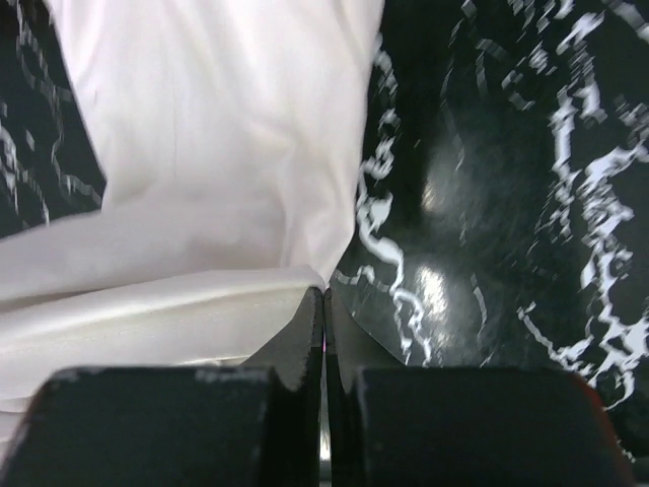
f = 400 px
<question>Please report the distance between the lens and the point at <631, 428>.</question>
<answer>Somewhere near 0.273m.</answer>
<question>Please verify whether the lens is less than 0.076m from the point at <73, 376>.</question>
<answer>Yes.</answer>
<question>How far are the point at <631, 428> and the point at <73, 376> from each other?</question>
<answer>It comes to 0.352m.</answer>
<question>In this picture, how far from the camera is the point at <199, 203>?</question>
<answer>About 0.260m from the camera.</answer>
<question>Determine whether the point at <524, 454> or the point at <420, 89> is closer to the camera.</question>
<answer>That's the point at <524, 454>.</answer>
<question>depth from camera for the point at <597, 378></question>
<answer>The depth is 0.267m.</answer>
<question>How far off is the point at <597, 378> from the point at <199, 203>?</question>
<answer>Straight line: 0.293m.</answer>
